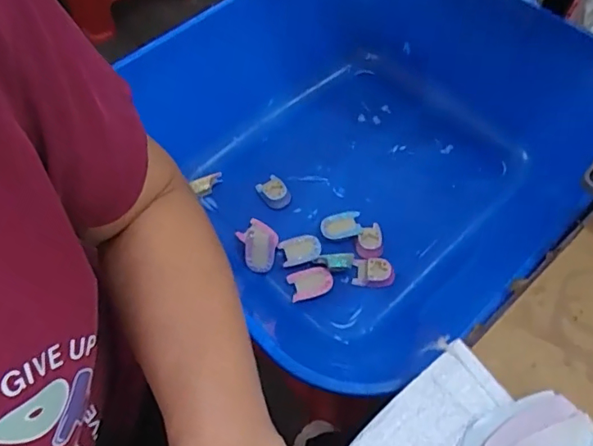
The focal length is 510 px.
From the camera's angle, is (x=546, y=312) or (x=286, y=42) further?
(x=286, y=42)

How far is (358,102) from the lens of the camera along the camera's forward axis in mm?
840

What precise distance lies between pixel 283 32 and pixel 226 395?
670 mm

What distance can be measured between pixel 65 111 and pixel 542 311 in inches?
14.69

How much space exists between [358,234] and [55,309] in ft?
1.642

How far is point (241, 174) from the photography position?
2.529 feet

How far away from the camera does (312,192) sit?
2.447 feet

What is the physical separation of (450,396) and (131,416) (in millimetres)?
250

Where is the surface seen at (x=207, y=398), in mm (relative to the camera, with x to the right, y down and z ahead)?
(-46, 90, 262)

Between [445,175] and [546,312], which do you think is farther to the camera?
[445,175]

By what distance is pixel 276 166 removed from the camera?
0.774m

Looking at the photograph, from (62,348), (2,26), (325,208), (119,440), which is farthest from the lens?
(325,208)

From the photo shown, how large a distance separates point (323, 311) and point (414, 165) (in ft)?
0.932

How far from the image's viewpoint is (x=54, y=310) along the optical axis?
8.79 inches

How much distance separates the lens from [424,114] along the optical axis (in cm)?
82.0

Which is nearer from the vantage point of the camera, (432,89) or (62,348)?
(62,348)

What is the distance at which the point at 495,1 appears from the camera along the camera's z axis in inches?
30.16

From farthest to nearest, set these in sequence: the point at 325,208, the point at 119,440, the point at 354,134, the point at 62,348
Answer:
the point at 354,134 → the point at 325,208 → the point at 119,440 → the point at 62,348

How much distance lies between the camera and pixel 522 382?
389 mm

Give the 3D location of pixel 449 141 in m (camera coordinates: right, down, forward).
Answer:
(0.238, -0.127, 0.792)

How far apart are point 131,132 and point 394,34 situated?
2.157 feet

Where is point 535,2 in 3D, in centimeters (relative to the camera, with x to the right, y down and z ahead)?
(33.5, -31.0, 71.2)

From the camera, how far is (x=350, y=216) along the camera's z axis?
70.5 cm
